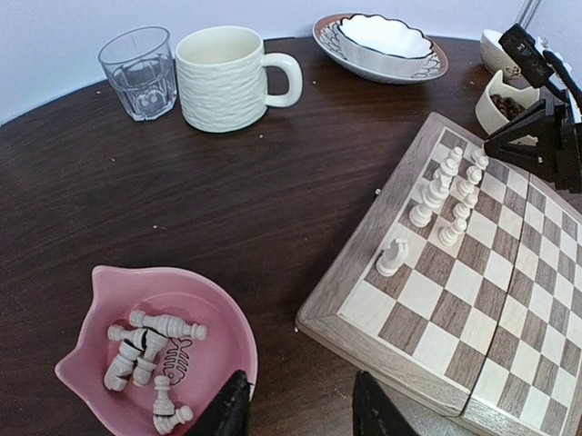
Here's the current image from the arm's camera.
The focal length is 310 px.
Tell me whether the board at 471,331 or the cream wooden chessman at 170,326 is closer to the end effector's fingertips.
The cream wooden chessman
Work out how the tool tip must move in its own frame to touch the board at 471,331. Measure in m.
0.131m right, 0.071m down and 0.090m forward
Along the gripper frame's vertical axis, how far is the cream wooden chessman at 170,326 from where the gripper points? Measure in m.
0.056m down
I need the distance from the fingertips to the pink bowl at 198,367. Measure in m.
0.132m
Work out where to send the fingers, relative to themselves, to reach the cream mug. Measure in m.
0.079m left, 0.111m up and 0.221m forward
